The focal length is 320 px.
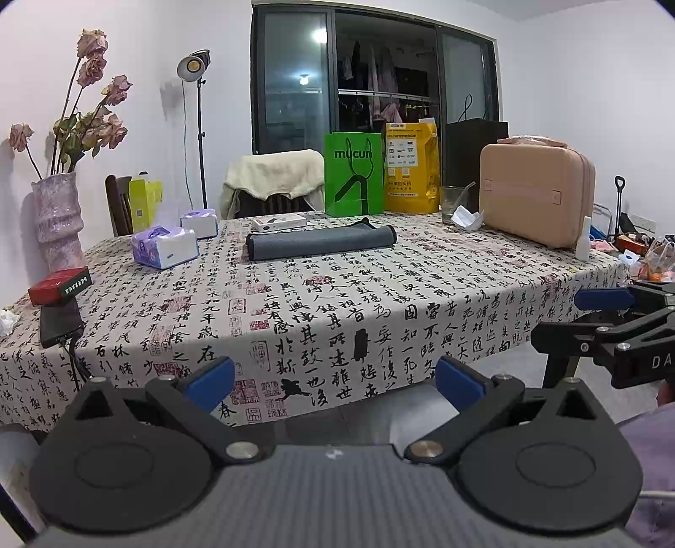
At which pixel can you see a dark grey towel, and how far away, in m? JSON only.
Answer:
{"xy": [321, 243], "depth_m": 0.594}

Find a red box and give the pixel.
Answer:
(60, 286)

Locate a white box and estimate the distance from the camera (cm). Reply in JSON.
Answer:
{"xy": [281, 222], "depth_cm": 82.4}

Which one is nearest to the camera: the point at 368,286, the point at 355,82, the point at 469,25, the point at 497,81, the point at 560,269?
the point at 368,286

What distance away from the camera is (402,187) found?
1000mm

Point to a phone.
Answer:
[59, 323]

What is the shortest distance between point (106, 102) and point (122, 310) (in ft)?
2.296

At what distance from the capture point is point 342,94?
2.896m

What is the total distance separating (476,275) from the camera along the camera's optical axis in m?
0.471

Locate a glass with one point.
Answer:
[454, 205]

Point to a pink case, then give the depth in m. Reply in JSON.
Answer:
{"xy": [536, 198], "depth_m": 0.606}

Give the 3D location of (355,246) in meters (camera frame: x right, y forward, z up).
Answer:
(0.036, 0.614, 0.068)

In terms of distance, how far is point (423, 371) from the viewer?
16.10 inches

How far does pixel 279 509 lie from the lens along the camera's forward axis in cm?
4.3

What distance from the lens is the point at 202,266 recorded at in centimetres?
56.1

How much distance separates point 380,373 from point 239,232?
0.588 meters

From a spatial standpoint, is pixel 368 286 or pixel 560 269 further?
pixel 560 269

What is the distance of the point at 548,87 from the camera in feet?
7.354

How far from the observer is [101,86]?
0.766 m

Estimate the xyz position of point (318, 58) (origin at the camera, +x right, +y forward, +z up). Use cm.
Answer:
(-14.5, 208.1, 180.1)

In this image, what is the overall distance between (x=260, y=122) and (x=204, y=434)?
2.474 metres

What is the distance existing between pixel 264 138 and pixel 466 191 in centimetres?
190.0
